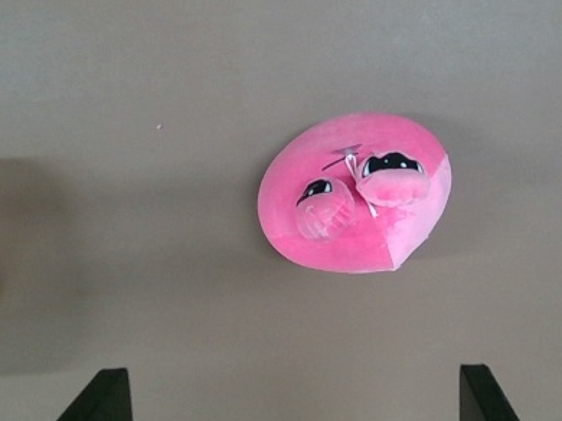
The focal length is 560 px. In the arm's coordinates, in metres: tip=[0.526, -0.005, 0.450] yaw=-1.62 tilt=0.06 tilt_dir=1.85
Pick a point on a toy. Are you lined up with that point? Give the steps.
Toy: at (353, 193)
Where the gripper would land: (334, 207)
Gap right in the image ~ 0.014 m
Gap up in the image ~ 0.004 m
Image right, in the arm's axes = (cos(yaw), sin(yaw)) = (cos(-1.62), sin(-1.62)) = (-0.049, -0.999)
Image up, in the arm's axes = (-sin(yaw), cos(yaw)) = (0.999, -0.049)
Move = gap right * image right + gap up * image up = 0.014 * (-0.049, -0.999) + 0.004 * (0.999, -0.049) = (0.003, -0.014) m
Target = tip + move = (0.526, -0.005) + (0.003, -0.014) = (0.529, -0.019) m
Length of the move = sqrt(0.003**2 + (-0.014)**2) = 0.014 m
Lined up (within 0.02 m)? 0.014 < 0.02, so yes
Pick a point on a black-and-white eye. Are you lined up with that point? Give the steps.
Black-and-white eye: at (395, 160)
Where the gripper would land: (334, 207)
Gap right in the image ~ 0.048 m
Gap up in the image ~ 0.030 m
Image right, in the arm's axes = (cos(yaw), sin(yaw)) = (cos(-1.62), sin(-1.62)) = (-0.049, -0.999)
Image up, in the arm's axes = (-sin(yaw), cos(yaw)) = (0.999, -0.049)
Move = gap right * image right + gap up * image up = 0.048 * (-0.049, -0.999) + 0.030 * (0.999, -0.049) = (0.028, -0.049) m
Target = tip + move = (0.526, -0.005) + (0.028, -0.049) = (0.554, -0.054) m
Length of the move = sqrt(0.028**2 + (-0.049)**2) = 0.056 m
Lined up (within 0.02 m)? 0.056 >= 0.02, so no
